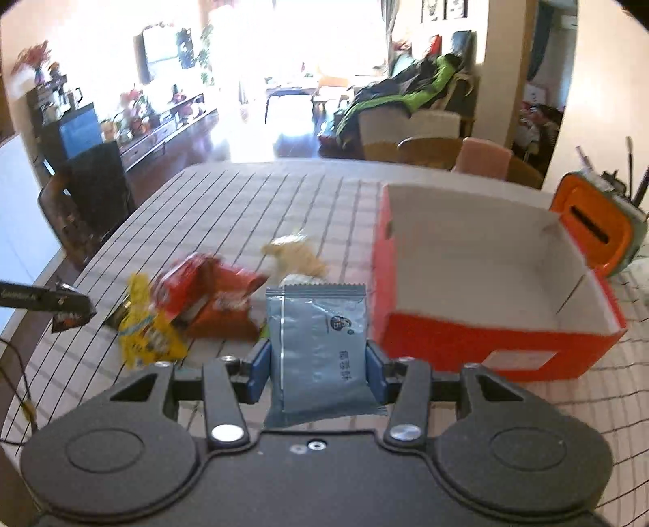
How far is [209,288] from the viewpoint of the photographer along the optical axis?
30.3cm

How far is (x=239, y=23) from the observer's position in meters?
3.180

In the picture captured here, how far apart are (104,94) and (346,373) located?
324.4cm

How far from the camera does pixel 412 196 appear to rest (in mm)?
360

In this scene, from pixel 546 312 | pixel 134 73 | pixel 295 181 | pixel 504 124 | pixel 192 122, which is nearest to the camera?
pixel 546 312

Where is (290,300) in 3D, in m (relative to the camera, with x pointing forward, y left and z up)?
(0.130, 0.012, -0.010)

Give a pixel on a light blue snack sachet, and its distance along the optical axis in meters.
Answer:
(321, 349), 0.121 meters

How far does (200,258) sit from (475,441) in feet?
1.170

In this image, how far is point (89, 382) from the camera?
0.271 m

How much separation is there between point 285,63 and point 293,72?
0.366 metres

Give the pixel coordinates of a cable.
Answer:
(27, 390)

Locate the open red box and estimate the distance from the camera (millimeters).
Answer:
(487,345), 216 millimeters

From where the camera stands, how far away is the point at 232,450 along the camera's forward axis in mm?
51

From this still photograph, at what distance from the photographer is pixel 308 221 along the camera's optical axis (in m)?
0.484

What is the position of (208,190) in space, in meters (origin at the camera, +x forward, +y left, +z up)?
(0.575, 0.226, 0.177)

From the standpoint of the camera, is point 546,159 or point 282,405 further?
point 546,159

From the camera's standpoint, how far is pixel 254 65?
3.665 metres

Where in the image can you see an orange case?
(596, 227)

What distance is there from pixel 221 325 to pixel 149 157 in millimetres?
3152

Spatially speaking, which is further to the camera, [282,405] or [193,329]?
[193,329]

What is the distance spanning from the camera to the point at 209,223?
49.0 centimetres
